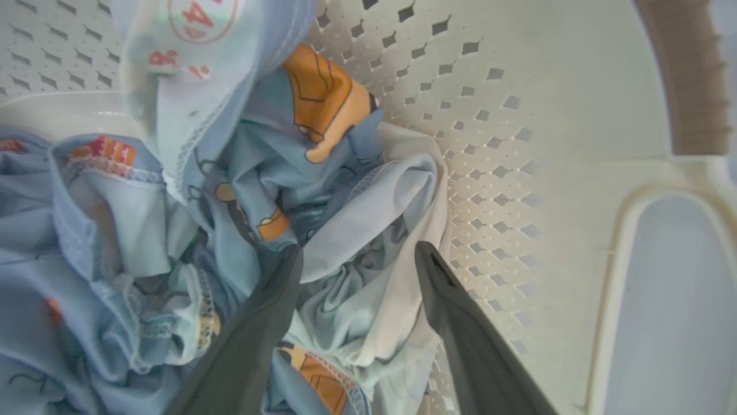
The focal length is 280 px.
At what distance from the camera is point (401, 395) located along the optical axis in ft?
0.354

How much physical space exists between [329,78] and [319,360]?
10.4 cm

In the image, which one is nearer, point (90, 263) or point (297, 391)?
point (90, 263)

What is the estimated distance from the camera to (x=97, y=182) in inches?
3.44

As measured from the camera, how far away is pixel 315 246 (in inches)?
4.09

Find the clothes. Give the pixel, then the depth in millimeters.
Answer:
(116, 242), 91 millimeters

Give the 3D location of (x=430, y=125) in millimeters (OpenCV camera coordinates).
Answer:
(26, -33, 119)

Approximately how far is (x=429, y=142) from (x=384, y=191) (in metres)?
0.033

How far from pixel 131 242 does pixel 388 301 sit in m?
0.089

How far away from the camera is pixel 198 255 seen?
0.105 m

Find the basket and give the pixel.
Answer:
(518, 116)

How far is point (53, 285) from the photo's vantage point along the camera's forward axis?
8.8 centimetres

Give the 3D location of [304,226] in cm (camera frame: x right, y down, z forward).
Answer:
(-2.5, 1.0, 11.4)

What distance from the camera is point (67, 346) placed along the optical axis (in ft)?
0.292

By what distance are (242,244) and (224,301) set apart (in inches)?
0.89

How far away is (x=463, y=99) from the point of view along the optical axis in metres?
0.104

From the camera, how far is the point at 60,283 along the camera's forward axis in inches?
3.49
